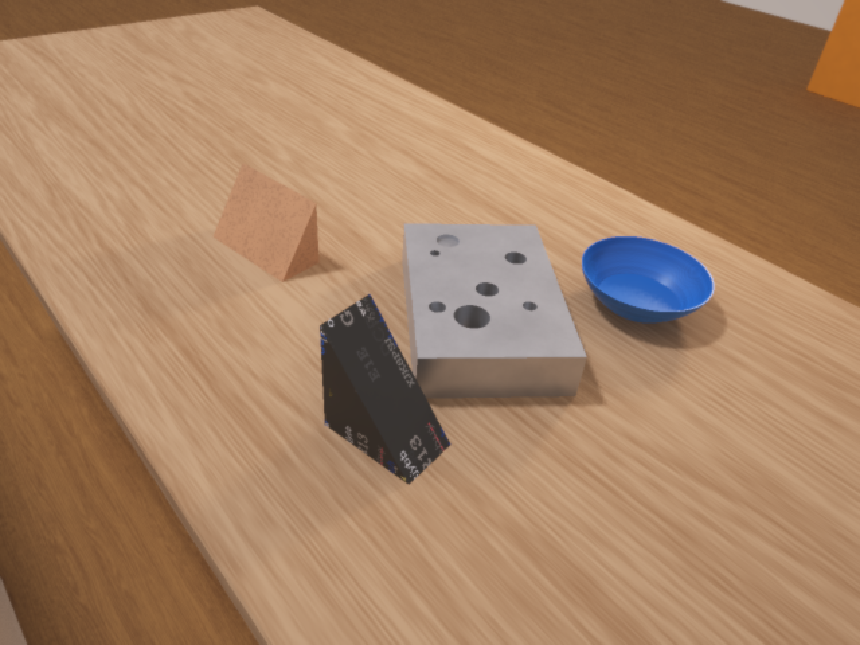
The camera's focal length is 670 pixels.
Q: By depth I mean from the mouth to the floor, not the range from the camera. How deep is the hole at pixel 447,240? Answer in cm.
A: about 0.5 cm
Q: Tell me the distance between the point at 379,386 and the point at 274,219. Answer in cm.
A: about 28.9 cm
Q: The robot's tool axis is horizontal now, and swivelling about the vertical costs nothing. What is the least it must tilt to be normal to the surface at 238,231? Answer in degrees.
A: about 35 degrees
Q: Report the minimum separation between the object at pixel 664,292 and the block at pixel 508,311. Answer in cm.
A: about 3.5 cm
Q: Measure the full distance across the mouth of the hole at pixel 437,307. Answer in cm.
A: about 1.6 cm
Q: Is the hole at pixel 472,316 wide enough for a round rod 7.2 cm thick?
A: nope
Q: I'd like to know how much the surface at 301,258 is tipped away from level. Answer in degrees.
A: about 89 degrees
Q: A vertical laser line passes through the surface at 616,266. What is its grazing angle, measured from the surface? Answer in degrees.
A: about 45 degrees
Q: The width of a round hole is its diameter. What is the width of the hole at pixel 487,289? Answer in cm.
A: about 2.2 cm
